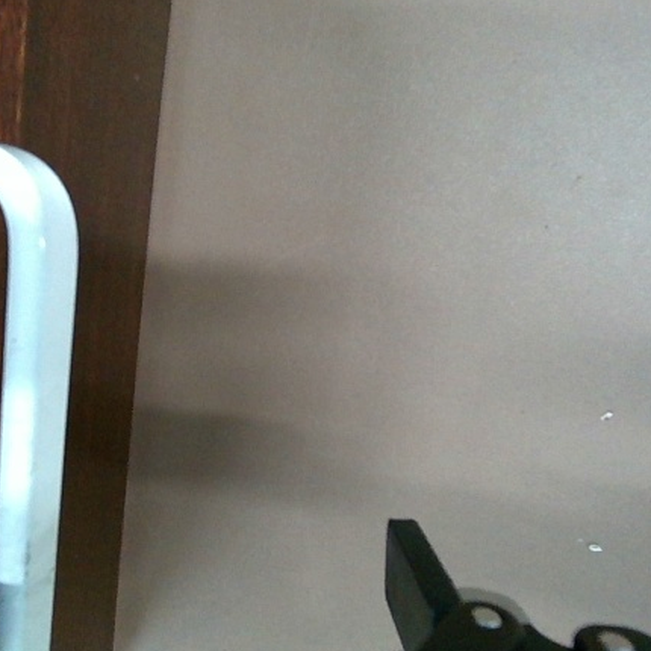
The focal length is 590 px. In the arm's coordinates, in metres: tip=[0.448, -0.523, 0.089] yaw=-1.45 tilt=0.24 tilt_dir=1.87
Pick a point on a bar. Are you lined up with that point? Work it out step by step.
Bar: at (35, 412)
Where the gripper would land: (282, 436)
Error right in the picture ≈ -0.021 m
Error up in the picture ≈ 0.052 m
Picture right, in the arm's axes = (cos(yaw), sin(yaw)) = (cos(-1.45), sin(-1.45)) = (0.121, -0.993)
Picture up, in the arm's axes = (-sin(yaw), cos(yaw)) = (0.993, 0.121)
Move = error right × picture right + error up × picture up = -0.021 × (0.121, -0.993) + 0.052 × (0.993, 0.121) = (0.049, 0.027) m
Target = tip + move = (0.448, -0.523) + (0.049, 0.027) = (0.497, -0.496) m
Distance to move = √(0.049² + 0.027²) = 0.056 m
Lined up (within 0.02 m)? 0.056 ≥ 0.02, so no
